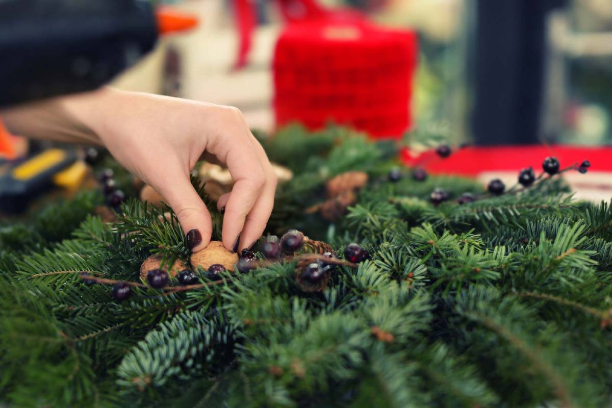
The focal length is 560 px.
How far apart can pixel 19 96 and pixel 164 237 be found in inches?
5.3

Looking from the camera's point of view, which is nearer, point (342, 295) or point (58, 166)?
point (342, 295)

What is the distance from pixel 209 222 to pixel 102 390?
13cm

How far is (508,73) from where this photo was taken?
1.68m

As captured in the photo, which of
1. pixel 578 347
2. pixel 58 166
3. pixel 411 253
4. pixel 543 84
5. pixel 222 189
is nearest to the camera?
pixel 578 347

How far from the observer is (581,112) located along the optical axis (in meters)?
1.72

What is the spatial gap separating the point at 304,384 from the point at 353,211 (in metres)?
0.21

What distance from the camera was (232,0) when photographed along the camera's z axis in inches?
64.6

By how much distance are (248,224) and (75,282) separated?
0.43 feet

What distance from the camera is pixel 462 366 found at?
0.31 meters

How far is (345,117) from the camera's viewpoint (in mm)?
911

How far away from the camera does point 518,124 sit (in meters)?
1.72

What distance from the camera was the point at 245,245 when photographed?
402 millimetres

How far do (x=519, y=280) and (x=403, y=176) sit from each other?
0.87 feet

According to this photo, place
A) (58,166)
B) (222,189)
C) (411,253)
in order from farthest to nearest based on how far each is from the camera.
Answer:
1. (58,166)
2. (222,189)
3. (411,253)

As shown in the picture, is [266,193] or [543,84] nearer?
[266,193]

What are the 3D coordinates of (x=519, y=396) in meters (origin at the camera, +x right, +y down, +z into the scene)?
(0.11, 0.10, 0.29)

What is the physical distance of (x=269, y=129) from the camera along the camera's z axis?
3.54 feet

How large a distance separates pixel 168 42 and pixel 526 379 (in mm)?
1558

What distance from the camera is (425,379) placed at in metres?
0.30

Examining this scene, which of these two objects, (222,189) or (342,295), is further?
(222,189)

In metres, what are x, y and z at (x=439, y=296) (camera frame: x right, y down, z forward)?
(0.09, 0.06, 0.36)

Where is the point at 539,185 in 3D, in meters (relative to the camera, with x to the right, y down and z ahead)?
(0.22, -0.02, 0.52)
